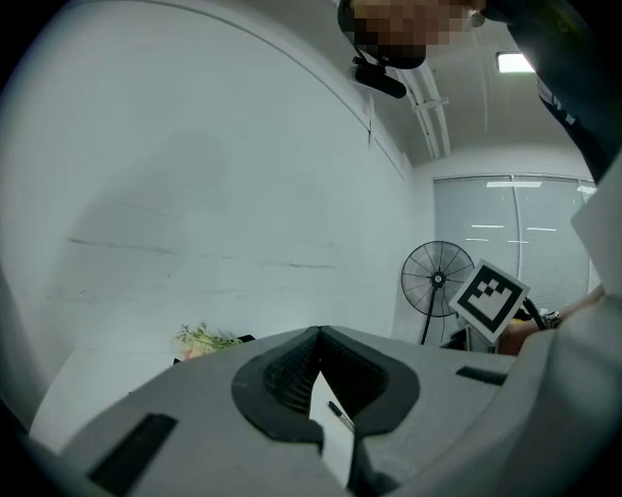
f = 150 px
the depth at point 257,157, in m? Point 257,157 sits about 0.506 m away.
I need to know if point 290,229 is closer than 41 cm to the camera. No
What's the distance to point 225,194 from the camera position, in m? Roughly 0.447 m.
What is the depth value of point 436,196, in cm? Point 436,196 sits about 171.5 cm away.
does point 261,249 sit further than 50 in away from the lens No
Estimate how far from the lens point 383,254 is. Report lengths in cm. Close to 121.4 cm.
